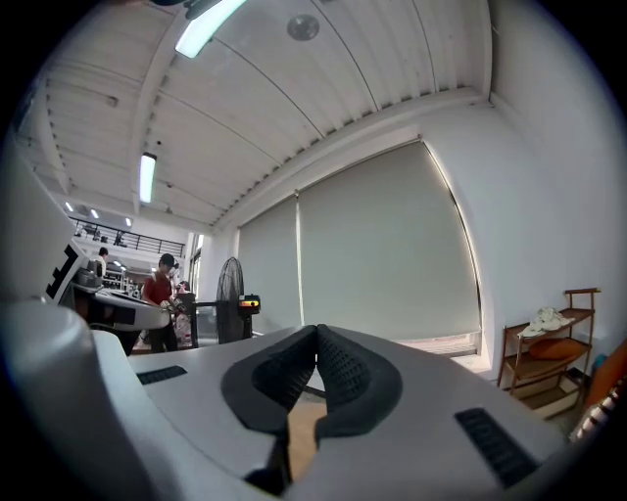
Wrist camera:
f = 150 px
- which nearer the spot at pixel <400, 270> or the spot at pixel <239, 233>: the spot at pixel <400, 270>
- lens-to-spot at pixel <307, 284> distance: 2.04m
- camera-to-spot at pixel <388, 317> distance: 1.38m
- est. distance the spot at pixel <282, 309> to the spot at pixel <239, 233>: 2.34m
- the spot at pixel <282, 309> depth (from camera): 2.25m
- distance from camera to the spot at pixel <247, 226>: 3.33m
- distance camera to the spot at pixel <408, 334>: 1.23m
